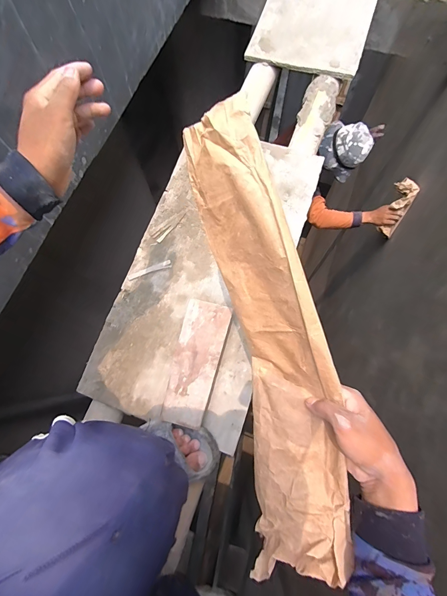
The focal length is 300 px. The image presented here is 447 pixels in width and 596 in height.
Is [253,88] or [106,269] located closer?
[253,88]

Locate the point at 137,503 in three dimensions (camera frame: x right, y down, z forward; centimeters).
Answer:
(-5.2, 12.5, 18.3)

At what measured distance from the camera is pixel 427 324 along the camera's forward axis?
87.1 cm

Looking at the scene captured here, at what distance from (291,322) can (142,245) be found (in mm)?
457

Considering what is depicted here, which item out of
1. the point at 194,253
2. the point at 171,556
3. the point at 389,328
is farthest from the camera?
the point at 389,328

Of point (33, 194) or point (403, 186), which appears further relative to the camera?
point (403, 186)

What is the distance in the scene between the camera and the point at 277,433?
368 mm

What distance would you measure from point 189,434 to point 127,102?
96.2 centimetres

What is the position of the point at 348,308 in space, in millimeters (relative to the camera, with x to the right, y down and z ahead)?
(730, 62, 1745)

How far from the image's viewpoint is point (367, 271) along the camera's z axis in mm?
1635

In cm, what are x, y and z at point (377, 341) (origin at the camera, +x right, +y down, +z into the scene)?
(61.2, 17.4, 119.0)

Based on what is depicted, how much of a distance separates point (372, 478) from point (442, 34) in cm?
171.9

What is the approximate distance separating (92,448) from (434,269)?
3.552 ft

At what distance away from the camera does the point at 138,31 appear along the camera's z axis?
875 millimetres

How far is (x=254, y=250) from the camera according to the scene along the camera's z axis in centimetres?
32.4

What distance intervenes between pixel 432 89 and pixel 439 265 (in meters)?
1.20

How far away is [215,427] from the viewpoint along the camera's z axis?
1.851 feet

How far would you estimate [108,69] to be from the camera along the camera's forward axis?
80.2cm

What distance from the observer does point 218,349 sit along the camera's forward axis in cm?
56.2

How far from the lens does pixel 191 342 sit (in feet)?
1.88

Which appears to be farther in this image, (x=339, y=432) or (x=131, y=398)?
(x=131, y=398)

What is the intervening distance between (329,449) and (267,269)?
8.71 inches

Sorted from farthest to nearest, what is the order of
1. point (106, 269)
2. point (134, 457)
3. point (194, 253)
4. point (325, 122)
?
1. point (106, 269)
2. point (325, 122)
3. point (194, 253)
4. point (134, 457)
